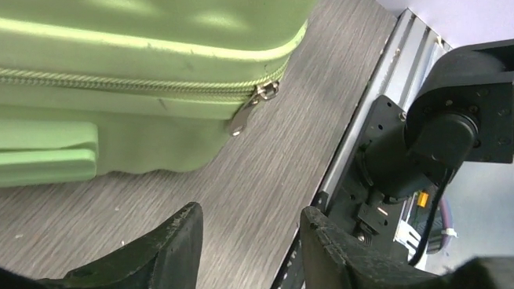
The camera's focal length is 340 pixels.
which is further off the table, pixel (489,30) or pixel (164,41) pixel (164,41)
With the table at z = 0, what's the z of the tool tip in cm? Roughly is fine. 11
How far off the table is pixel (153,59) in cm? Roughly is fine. 15
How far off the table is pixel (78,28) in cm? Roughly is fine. 15
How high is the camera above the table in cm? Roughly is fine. 24
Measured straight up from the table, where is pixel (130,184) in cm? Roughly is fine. 0
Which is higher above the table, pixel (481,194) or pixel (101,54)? pixel (101,54)
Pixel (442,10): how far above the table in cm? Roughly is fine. 3
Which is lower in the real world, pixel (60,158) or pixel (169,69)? pixel (60,158)
